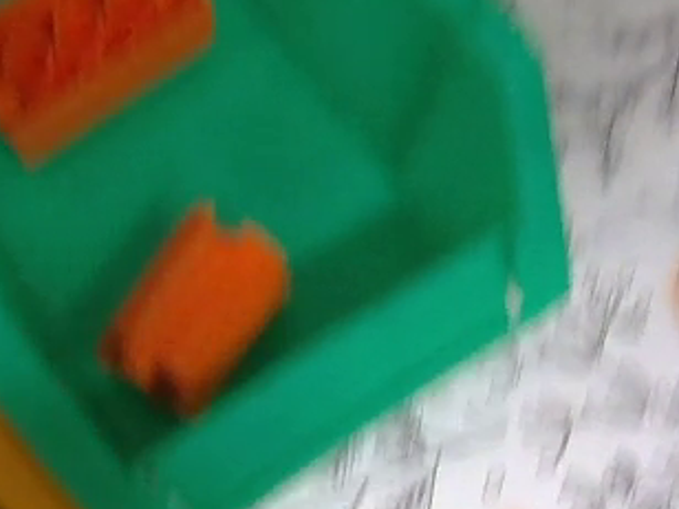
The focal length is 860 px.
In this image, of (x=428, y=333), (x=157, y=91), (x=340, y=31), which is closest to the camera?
(x=428, y=333)

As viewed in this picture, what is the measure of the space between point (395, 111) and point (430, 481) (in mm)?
94

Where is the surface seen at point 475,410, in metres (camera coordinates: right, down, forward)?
(0.036, 0.042, 0.227)

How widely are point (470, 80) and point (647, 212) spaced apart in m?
0.10

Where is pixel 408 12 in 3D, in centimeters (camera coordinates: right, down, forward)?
(1.4, -5.0, 18.8)

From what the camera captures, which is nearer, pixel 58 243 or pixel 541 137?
pixel 541 137

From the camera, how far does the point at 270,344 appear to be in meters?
0.22

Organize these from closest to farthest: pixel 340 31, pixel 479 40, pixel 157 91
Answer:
pixel 479 40, pixel 340 31, pixel 157 91

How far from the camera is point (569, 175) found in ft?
0.83

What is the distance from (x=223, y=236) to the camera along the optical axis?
0.20 meters

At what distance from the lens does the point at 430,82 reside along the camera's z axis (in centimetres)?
19.4

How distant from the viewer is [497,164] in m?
0.19

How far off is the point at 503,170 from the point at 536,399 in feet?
0.24

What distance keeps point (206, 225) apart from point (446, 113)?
2.36 inches

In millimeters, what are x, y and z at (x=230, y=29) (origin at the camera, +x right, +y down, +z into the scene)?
(-32, -64, 254)

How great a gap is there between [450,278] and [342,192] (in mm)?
59

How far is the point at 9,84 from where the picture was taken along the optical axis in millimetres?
220

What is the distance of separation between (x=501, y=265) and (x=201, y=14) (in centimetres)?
10.5

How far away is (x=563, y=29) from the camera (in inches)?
10.51

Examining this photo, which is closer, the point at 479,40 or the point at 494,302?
the point at 479,40

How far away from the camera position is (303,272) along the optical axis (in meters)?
0.23

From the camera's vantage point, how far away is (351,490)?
0.715ft

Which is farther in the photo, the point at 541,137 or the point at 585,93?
the point at 585,93
